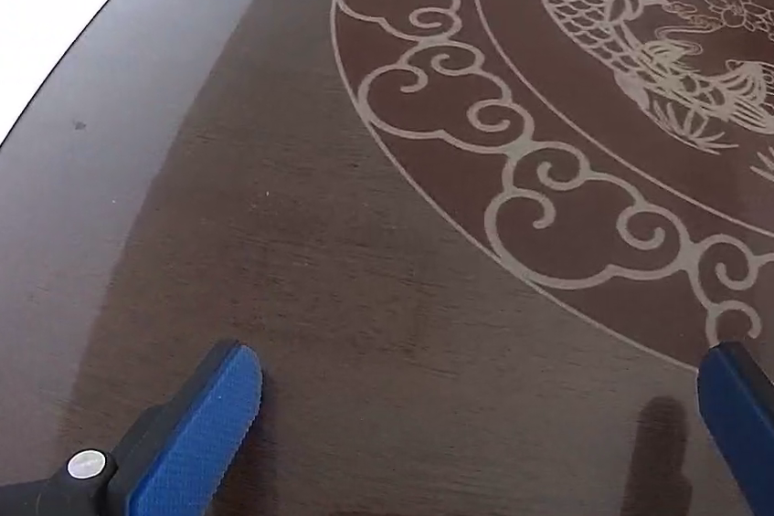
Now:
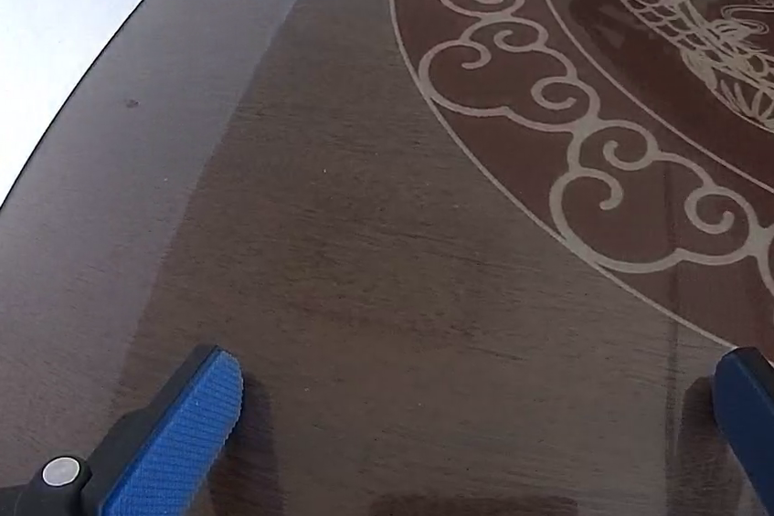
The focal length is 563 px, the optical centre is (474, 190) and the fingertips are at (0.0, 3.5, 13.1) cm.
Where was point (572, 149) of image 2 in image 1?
[507, 170]
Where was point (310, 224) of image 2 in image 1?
[251, 246]
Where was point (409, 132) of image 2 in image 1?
[348, 155]
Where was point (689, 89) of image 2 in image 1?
[622, 110]
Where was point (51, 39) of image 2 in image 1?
[2, 58]
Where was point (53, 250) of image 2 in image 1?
[5, 271]
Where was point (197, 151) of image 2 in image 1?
[143, 173]
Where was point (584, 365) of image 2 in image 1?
[519, 379]
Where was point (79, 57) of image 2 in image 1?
[28, 77]
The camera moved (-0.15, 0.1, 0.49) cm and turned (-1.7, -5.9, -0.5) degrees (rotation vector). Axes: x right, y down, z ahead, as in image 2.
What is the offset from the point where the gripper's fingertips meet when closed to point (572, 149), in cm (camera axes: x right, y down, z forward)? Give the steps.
In image 1: (507, 170)
Lens distortion: small
With the camera's turn undone = (507, 170) rotated by (1.7, 5.9, 0.5) degrees = (566, 153)
Shift in x = 566 − 572 = -6 px, too small to triangulate
Depth by eye ≈ 15.3 cm
Right of the camera = (x − centre x) × depth ÷ focal length = (572 − 474) × 15.3 ÷ 563 = 2.7 cm
Down from the camera = (y − centre y) × depth ÷ focal length = (149 − 190) × 15.3 ÷ 563 = -1.1 cm
Offset = (right, down, depth) − fingertips = (2.7, -1.1, 15.3) − (0.0, 3.5, 13.1) = (2.7, -4.6, 2.2) cm
Would closing now pinch that exact spot? no
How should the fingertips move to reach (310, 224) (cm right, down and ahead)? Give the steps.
In image 1: (251, 246)
Lens distortion: small
With the camera's turn undone = (251, 246) rotated by (1.7, 5.9, 0.5) degrees = (316, 226)
Shift in x = 316 − 310 = 6 px, too small to triangulate
Depth by eye ≈ 13.9 cm
Right of the camera ≈ -4.2 cm
Down from the camera ≈ 0.9 cm
Offset = (right, down, depth) − fingertips = (-4.2, 0.9, 13.9) − (0.0, 3.5, 13.1) = (-4.2, -2.6, 0.8) cm
Would closing now pinch that exact spot? no
